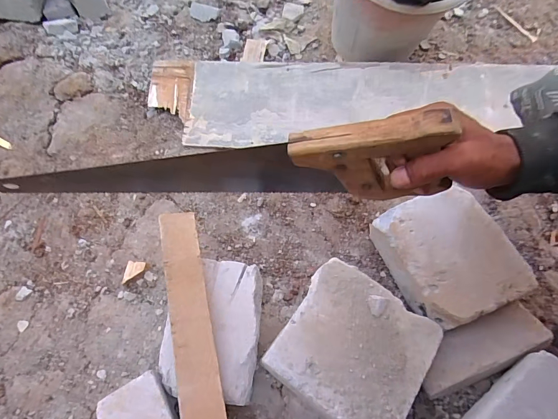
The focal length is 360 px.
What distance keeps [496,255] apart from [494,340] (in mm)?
126

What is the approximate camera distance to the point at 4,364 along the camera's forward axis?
556 mm

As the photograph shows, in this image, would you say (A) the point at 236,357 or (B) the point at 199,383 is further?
(A) the point at 236,357

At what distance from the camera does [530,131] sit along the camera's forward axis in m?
0.328

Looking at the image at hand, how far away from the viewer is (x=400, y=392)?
488mm

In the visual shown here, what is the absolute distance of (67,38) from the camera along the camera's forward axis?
857mm

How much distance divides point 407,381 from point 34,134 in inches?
33.62

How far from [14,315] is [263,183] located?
0.528 metres

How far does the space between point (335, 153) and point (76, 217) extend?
0.583 m

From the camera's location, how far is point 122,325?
0.578 m

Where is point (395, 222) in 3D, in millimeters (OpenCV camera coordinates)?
(186, 22, 586)

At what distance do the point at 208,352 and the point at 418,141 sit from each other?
35.8 centimetres

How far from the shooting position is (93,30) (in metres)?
0.907

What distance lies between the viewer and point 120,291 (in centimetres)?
61.4

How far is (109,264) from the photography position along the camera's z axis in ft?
2.078

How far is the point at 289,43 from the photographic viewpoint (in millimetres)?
867

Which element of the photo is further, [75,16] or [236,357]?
[75,16]

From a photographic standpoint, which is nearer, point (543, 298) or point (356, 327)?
point (356, 327)

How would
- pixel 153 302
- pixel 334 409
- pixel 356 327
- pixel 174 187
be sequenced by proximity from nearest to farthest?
pixel 174 187, pixel 334 409, pixel 356 327, pixel 153 302

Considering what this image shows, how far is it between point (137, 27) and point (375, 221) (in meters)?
0.785

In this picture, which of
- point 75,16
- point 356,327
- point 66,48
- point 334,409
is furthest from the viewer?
point 75,16

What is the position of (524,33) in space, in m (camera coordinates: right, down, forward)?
(0.612, -0.441, 0.937)

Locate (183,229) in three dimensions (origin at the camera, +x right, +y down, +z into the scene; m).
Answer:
(-0.145, 0.030, 0.524)
